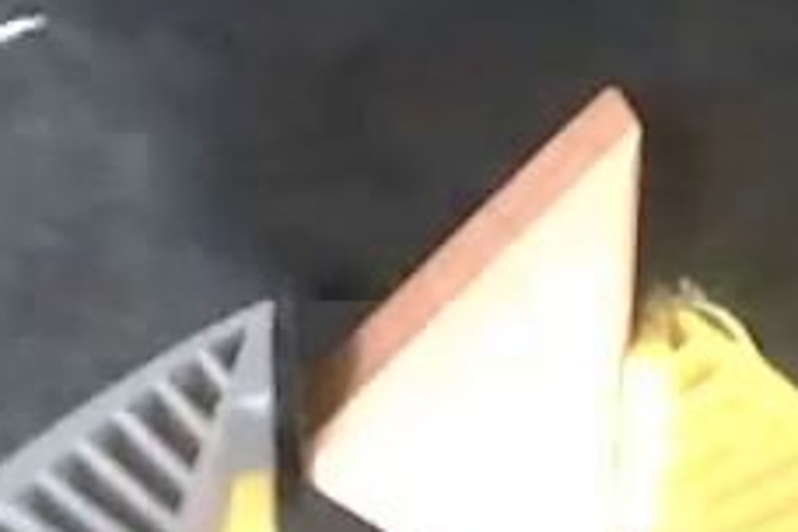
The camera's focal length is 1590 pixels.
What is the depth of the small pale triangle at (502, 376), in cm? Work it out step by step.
Real span ≈ 2.0 cm
Edges: (338, 367), (621, 383)
Span in the image = √((621 - 338)² + (383 - 367)²) = 283 px
Distance = focal length · real span / span in the image = 1590 · 2.0 / 283 = 11.2 cm
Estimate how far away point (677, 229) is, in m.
0.115
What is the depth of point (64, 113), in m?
0.108
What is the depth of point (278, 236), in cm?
11.4
